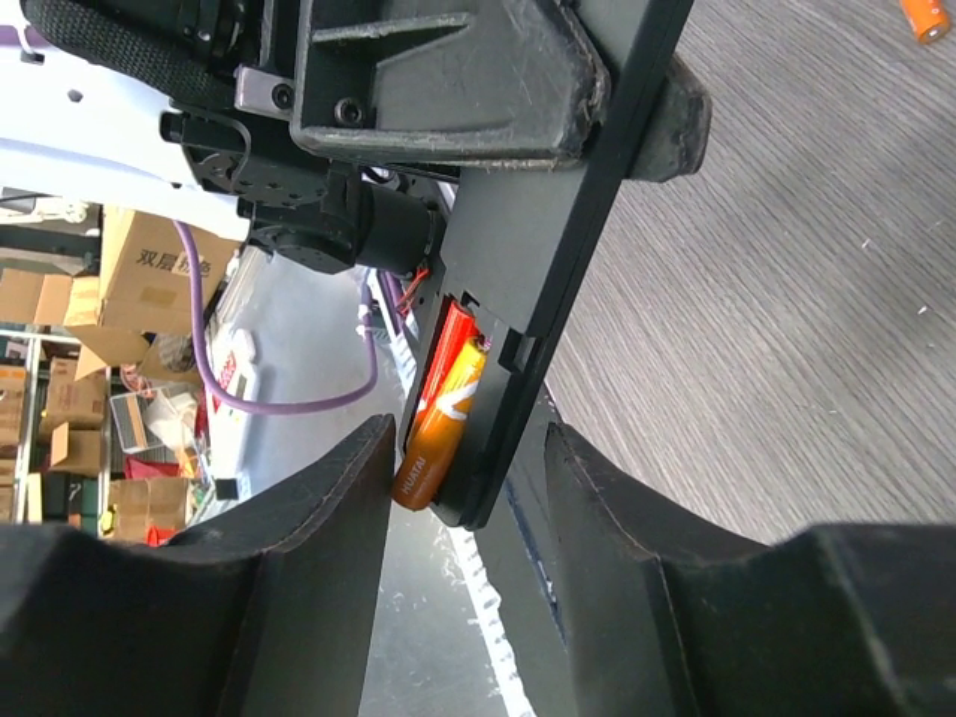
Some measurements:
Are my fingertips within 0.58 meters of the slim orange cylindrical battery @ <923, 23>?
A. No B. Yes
B
